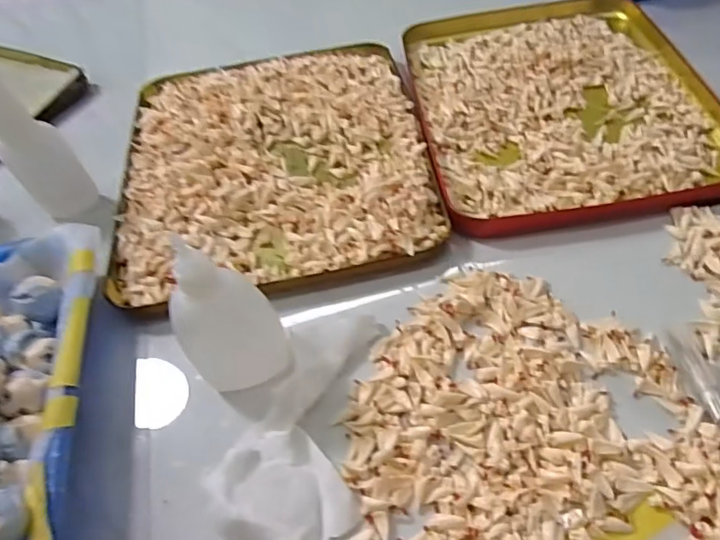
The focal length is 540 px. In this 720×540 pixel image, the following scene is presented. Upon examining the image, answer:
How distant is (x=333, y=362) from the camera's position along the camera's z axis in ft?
0.920

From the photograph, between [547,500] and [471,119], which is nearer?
[547,500]

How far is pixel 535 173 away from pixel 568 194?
0.028 metres

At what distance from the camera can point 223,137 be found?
0.412 meters

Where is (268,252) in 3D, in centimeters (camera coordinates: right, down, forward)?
(-5.4, -0.9, 34.4)

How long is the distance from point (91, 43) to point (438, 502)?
0.525 m

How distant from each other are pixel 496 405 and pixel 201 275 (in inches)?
5.65

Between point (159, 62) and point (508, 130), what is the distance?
341mm

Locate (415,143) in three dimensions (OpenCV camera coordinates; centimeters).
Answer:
(4.1, -8.5, 38.2)

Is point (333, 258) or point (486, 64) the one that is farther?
point (486, 64)

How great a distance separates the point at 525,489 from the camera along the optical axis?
0.699 feet

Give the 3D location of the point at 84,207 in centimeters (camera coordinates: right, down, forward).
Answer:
(-17.9, -3.9, 39.3)

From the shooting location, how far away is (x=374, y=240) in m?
0.318

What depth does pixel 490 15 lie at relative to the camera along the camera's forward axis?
0.482 metres

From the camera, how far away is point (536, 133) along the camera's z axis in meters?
0.371

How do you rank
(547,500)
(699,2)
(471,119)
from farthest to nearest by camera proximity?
(699,2), (471,119), (547,500)

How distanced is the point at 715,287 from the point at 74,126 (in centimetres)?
47.3

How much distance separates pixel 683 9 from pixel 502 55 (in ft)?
0.640

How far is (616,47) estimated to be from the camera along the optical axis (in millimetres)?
422

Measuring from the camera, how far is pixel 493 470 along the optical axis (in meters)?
0.226

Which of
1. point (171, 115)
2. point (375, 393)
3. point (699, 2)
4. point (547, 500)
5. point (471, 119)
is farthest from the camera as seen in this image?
point (699, 2)

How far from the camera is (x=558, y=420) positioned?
0.781 ft

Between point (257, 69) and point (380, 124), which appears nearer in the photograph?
point (380, 124)
